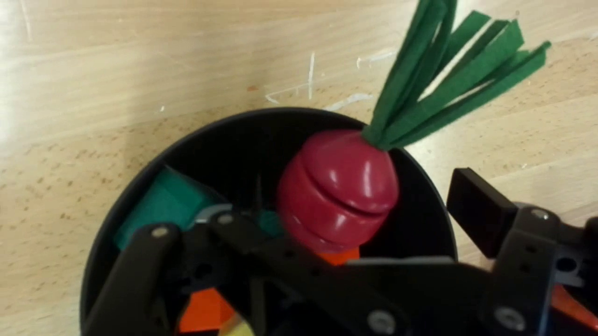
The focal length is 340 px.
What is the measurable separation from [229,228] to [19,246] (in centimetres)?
14.9

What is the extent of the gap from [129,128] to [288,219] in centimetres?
10.7

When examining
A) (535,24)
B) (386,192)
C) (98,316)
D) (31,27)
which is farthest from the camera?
(535,24)

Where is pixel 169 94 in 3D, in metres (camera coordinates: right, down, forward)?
(-0.073, -0.042, 0.192)

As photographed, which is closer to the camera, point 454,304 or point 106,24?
point 454,304

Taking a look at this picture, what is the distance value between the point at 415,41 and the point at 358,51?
0.10 meters

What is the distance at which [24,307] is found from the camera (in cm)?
18.7

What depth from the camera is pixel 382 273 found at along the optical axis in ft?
0.29

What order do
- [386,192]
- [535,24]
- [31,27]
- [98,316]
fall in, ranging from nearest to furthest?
[98,316]
[386,192]
[31,27]
[535,24]

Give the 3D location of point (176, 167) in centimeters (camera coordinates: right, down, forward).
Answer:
(-5.3, -0.1, 14.8)

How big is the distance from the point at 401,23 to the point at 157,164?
173 millimetres

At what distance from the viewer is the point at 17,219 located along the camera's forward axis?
181 millimetres

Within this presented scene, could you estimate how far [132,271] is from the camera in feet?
0.28

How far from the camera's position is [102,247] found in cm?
13.3

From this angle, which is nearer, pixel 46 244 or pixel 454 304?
pixel 454 304

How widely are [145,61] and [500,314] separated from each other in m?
0.19

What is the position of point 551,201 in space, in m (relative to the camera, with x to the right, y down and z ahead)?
(0.195, 0.025, 0.267)

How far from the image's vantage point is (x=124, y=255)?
0.306 ft

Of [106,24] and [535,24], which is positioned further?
[535,24]

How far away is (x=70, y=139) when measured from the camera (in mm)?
183

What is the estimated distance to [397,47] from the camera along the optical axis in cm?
22.1

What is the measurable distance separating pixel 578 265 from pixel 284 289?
0.10 metres

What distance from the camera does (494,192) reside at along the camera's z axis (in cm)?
13.3
